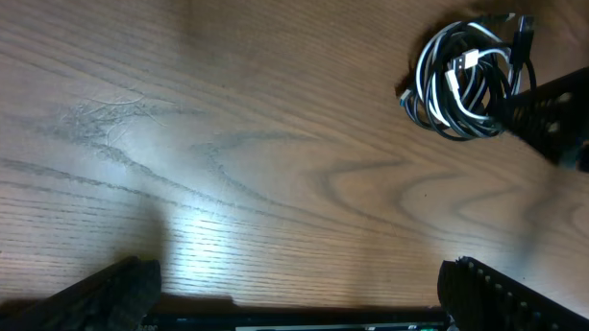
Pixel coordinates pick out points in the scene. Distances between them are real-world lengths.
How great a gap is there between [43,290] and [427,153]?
38.4 cm

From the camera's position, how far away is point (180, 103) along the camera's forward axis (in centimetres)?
24.5

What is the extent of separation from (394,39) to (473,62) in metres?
0.074

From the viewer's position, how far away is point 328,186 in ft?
1.032

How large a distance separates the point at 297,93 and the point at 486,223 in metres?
0.325

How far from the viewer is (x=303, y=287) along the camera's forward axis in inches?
13.92

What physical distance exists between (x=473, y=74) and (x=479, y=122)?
0.158 feet

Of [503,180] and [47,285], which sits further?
[503,180]

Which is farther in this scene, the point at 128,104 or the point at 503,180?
the point at 503,180

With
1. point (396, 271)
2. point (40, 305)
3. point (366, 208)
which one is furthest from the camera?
point (396, 271)

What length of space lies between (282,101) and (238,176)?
0.254ft

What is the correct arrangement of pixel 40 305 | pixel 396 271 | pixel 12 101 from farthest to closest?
pixel 396 271
pixel 12 101
pixel 40 305

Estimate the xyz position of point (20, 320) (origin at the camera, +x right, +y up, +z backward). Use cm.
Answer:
(-5.1, -2.9, -5.9)

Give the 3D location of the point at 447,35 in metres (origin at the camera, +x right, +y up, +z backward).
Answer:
(0.138, 0.118, -0.276)

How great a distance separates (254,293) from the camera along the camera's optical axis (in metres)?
0.335

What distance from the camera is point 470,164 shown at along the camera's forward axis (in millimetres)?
364

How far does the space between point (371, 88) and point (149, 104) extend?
0.627 ft

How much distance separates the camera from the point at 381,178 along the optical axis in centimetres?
33.2

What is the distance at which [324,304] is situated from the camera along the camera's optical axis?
1.227 feet

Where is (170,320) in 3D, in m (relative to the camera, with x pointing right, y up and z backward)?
(-0.119, -0.150, -0.301)

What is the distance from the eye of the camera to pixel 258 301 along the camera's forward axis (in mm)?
341

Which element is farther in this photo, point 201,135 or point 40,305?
point 201,135

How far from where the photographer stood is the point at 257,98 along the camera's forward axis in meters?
0.262
